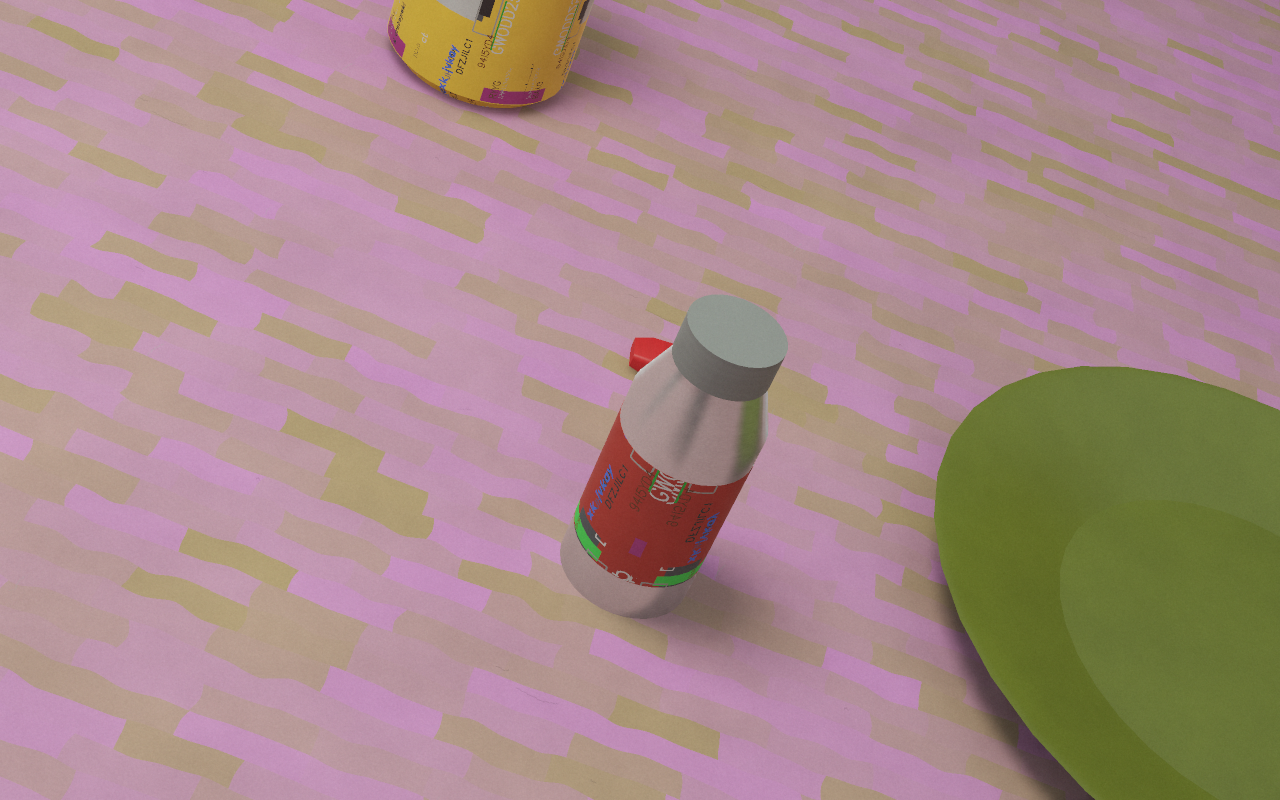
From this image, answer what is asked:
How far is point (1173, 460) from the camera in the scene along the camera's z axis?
0.70 m

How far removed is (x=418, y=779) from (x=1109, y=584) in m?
0.27

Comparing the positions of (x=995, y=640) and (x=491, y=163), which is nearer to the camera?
(x=995, y=640)

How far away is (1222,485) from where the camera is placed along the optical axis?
27.70 inches

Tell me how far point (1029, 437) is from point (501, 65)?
247 mm

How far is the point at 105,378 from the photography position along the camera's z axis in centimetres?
56.6

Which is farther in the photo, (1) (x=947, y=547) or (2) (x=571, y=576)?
(1) (x=947, y=547)

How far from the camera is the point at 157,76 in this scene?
0.68 meters

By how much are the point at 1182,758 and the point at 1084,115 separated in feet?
1.33

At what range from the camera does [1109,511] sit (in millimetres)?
675

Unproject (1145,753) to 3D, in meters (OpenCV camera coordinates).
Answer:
(0.160, 0.112, 0.587)

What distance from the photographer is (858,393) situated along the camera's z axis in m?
0.68

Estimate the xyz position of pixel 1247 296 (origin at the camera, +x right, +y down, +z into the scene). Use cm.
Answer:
(27.2, -4.6, 82.9)

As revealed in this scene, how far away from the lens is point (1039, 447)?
26.48 inches

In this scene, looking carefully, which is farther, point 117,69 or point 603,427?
point 117,69

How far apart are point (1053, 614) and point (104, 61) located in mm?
393

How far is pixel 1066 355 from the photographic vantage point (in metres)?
0.75
